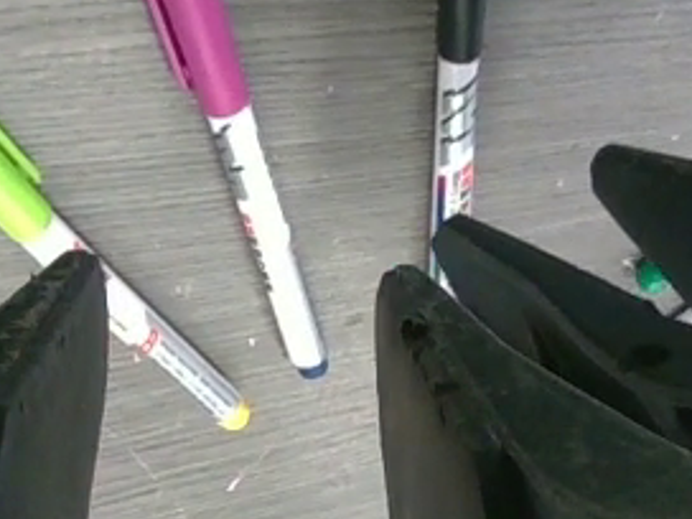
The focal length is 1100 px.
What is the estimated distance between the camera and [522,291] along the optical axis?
0.227 meters

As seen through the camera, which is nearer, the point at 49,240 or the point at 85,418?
the point at 85,418

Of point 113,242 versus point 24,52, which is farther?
point 113,242

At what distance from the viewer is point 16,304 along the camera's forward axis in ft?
0.398

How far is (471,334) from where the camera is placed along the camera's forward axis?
0.374 feet

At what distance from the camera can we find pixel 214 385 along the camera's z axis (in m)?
0.295

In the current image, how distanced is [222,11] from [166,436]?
13.6cm

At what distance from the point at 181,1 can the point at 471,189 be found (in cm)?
11.4

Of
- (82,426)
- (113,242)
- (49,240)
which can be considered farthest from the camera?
(113,242)

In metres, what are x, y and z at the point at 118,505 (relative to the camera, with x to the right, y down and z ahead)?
(-0.066, 0.070, 0.318)

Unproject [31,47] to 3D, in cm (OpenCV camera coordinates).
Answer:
(-6.4, -4.3, 21.5)

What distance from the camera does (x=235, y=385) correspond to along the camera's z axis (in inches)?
12.32

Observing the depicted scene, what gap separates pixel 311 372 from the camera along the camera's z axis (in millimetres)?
312

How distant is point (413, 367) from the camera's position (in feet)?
0.368

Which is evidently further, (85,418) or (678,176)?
(678,176)

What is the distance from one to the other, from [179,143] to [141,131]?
1.1 cm

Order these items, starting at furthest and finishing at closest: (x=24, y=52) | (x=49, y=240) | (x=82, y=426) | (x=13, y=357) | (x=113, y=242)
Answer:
(x=113, y=242) > (x=49, y=240) > (x=24, y=52) > (x=82, y=426) > (x=13, y=357)

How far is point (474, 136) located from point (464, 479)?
0.732 feet

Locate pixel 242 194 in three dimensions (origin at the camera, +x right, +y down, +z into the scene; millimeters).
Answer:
(-25, -16, 258)

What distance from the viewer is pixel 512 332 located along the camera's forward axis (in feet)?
0.777

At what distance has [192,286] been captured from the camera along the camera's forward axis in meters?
0.281

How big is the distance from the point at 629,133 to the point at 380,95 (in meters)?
0.100

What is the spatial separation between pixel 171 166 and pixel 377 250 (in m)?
0.077
